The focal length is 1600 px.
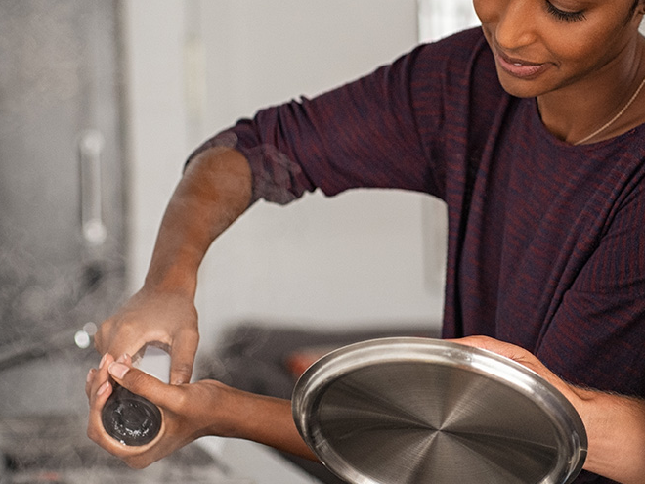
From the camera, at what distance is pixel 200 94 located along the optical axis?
4518mm

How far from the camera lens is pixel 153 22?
434 centimetres

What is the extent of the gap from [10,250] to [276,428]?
9.51 ft

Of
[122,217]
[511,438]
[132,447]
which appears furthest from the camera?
[122,217]

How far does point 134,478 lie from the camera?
2.66m

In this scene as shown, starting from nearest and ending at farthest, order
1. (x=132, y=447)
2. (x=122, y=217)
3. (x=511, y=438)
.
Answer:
(x=511, y=438), (x=132, y=447), (x=122, y=217)

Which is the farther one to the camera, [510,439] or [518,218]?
[518,218]

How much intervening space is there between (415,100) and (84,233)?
2664 millimetres

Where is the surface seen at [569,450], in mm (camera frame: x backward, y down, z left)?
(-1225, 161, -190)

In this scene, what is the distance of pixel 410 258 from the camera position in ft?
15.6

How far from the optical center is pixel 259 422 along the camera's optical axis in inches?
63.0

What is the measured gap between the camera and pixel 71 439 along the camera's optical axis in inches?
112

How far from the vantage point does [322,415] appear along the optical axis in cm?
131

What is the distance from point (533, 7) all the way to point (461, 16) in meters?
3.28

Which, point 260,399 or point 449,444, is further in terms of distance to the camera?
point 260,399

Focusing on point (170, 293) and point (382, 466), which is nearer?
point (382, 466)

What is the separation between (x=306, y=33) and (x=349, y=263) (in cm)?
68

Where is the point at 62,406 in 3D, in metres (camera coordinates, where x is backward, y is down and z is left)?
(-3.02, 0.30, 0.48)

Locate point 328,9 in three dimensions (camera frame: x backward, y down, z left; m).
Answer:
(-4.69, -0.68, -0.02)

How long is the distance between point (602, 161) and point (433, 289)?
3234 mm

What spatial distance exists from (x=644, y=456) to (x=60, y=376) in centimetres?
186

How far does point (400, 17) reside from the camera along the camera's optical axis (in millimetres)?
4714

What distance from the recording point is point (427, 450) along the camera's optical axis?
1311 millimetres
